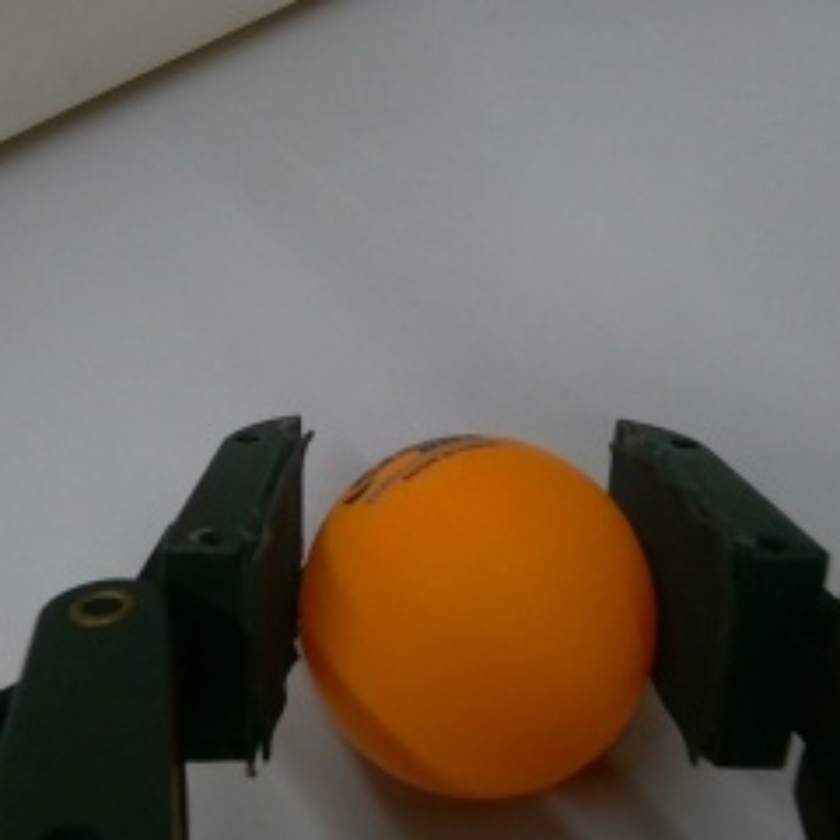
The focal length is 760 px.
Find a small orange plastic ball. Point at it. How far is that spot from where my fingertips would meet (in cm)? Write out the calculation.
Where the fingertips would meet: at (440, 464), depth ≈ 11.2 cm
Small orange plastic ball: at (481, 610), depth ≈ 7.0 cm
Ahead = object depth - fingertip depth = 7.0 - 11.2 = -4.2 cm
Right of the fingertips ≈ 0.0 cm
Down from the fingertips ≈ 1.1 cm
Straight-line distance = √(ahead² + right² + down²) = √((-4.2)² + 0.0² + 1.1²) = 4.3 cm
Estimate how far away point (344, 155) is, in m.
0.171
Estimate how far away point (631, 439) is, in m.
0.091
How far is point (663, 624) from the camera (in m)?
0.080
